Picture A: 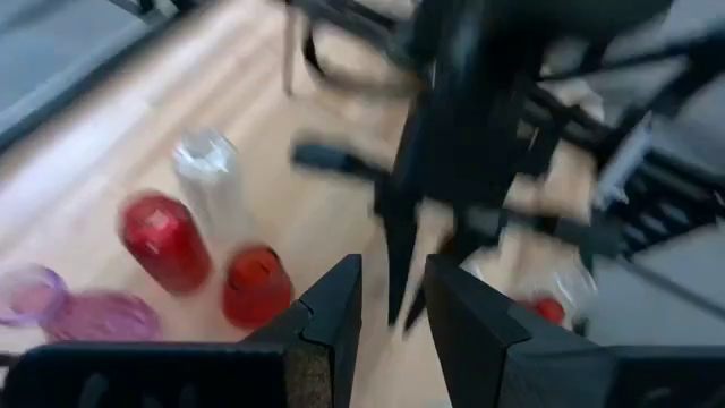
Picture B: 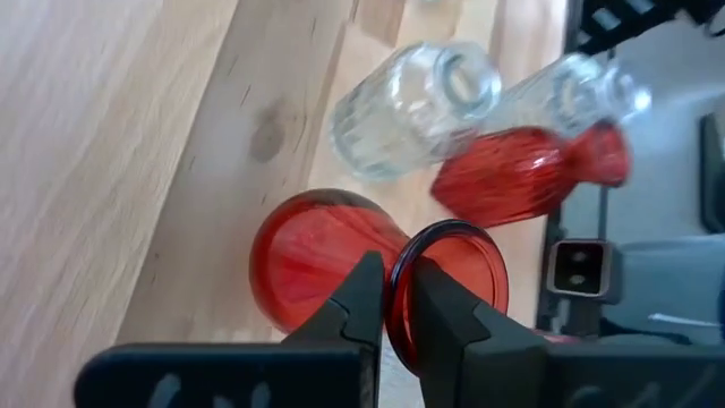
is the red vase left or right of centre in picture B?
right
